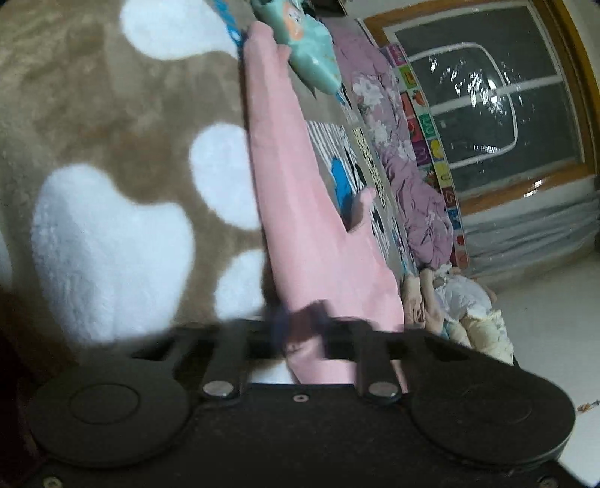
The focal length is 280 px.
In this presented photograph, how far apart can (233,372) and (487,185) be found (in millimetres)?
2175

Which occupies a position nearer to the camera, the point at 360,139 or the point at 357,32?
the point at 360,139

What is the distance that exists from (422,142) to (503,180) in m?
0.712

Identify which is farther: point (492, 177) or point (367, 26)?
point (492, 177)

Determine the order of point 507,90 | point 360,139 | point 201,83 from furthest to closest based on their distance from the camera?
point 507,90 > point 360,139 > point 201,83

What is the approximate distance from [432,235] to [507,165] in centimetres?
85.4

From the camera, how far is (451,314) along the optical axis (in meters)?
1.149

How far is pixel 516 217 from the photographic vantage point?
1613 millimetres

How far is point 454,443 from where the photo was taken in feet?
0.129

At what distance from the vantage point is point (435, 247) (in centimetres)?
156.8

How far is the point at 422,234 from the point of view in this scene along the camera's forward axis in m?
1.528

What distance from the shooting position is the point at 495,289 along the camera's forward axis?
6.085ft

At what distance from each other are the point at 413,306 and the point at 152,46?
0.670 m

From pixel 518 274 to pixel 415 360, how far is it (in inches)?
94.85

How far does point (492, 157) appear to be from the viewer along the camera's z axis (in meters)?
1.562

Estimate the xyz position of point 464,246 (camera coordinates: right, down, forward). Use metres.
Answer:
(1.190, 0.022, 1.822)

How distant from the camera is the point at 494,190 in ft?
5.599

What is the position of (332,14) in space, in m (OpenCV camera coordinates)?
(0.204, -1.524, 1.406)

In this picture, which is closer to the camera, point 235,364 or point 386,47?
point 235,364

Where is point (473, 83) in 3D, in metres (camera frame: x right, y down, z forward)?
(1.134, -1.058, 1.388)

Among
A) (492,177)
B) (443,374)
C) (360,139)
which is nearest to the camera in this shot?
(443,374)

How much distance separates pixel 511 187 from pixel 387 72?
123.2 centimetres

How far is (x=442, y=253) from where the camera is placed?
1.587m
